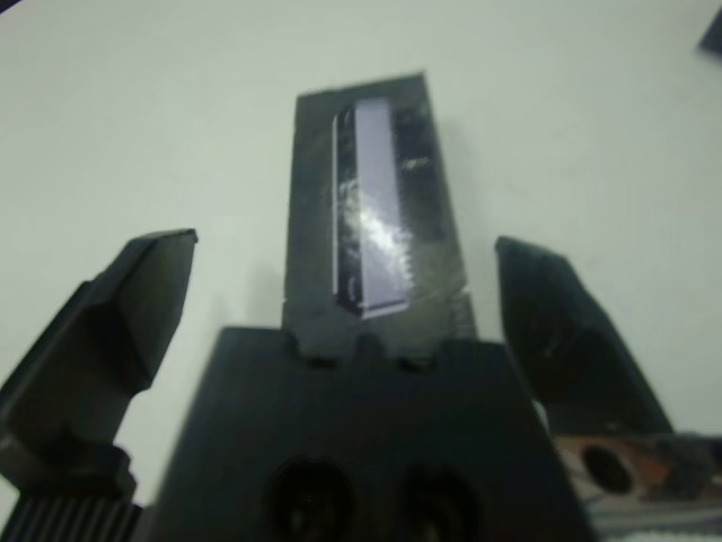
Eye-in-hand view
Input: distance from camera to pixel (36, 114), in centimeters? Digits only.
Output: 22.9
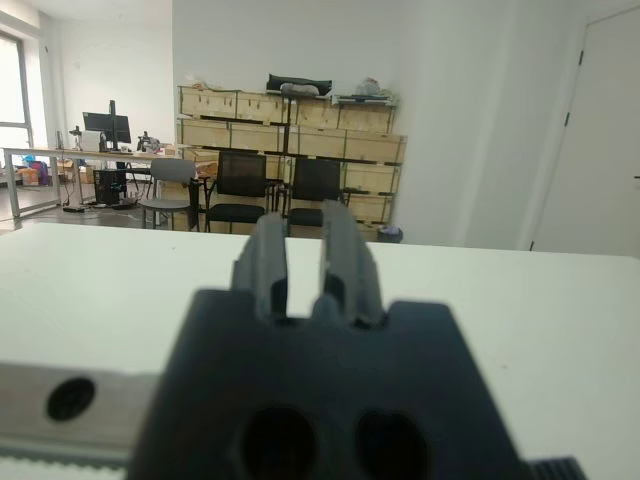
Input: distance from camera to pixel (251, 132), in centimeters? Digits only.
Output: 254.1
